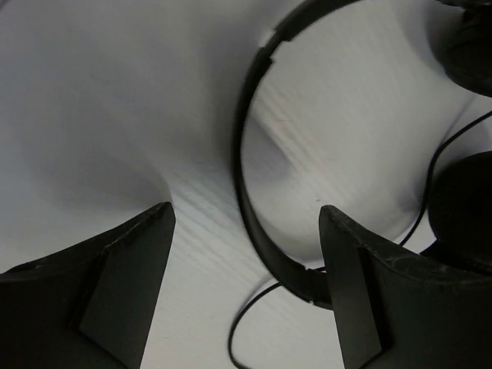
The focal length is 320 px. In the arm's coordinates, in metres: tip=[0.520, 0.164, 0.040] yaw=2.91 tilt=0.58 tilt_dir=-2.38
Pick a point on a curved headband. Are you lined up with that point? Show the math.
Curved headband: at (309, 11)
Spot straight below the gripper: (240, 203)
Error right in the picture: about 0.027 m
Error up in the picture: about 0.083 m
Picture right, in the arm's axes = (cos(yaw), sin(yaw)) = (cos(2.91), sin(2.91)) = (-0.973, 0.230)
Picture up, in the arm's axes = (-sin(yaw), cos(yaw)) = (-0.230, -0.973)
Move = error right * picture right + error up * picture up = 0.027 * (-0.973, 0.230) + 0.083 * (-0.230, -0.973) = (-0.045, -0.075) m
Goal = tip + move = (0.520, 0.164) + (-0.045, -0.075) = (0.475, 0.089) m
Distance to move = sqrt((-0.045)^2 + (-0.075)^2) = 0.087 m
Lined up (within 0.02 m)? 0.087 >= 0.02, so no
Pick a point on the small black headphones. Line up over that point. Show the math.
Small black headphones: at (477, 200)
Spot straight below the gripper: (240, 203)
Error right in the picture: about 0.127 m
Error up in the picture: about -0.007 m
Picture right, in the arm's axes = (cos(yaw), sin(yaw)) = (cos(2.91), sin(2.91)) = (-0.973, 0.230)
Picture up, in the arm's axes = (-sin(yaw), cos(yaw)) = (-0.230, -0.973)
Move = error right * picture right + error up * picture up = 0.127 * (-0.973, 0.230) + (-0.007) * (-0.230, -0.973) = (-0.122, 0.036) m
Goal = tip + move = (0.520, 0.164) + (-0.122, 0.036) = (0.398, 0.200) m
Distance to move = sqrt((-0.122)^2 + 0.036^2) = 0.127 m
Already lined up (within 0.02 m)? 0.127 >= 0.02, so no
